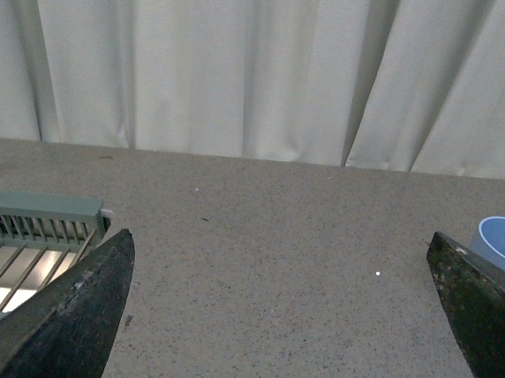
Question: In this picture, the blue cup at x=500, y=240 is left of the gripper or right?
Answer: Right.

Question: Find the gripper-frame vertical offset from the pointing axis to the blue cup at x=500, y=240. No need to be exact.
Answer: 20 centimetres down.

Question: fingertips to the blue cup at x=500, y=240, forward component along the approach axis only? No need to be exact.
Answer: Around 24 centimetres.

